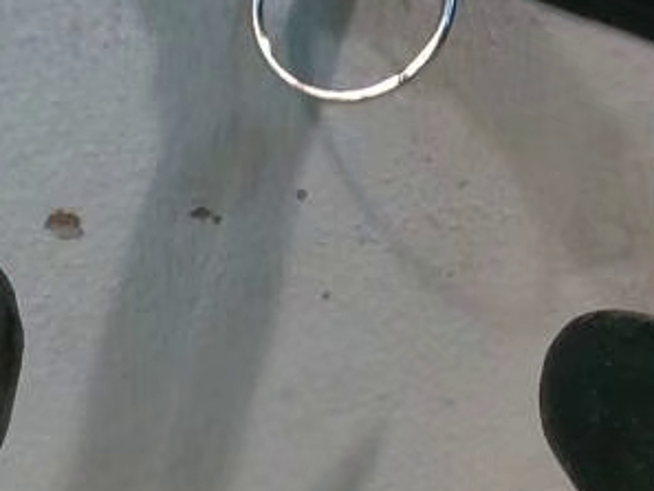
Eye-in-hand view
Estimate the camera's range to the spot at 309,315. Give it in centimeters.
24.8 centimeters.
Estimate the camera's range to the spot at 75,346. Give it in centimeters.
20.9 centimeters.
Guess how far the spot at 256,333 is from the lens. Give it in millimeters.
240 millimeters.
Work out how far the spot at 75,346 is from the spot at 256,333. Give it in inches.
2.0 inches.
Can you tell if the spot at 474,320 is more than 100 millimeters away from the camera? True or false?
True.
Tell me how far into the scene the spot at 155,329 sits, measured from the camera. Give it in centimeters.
22.0 centimeters.
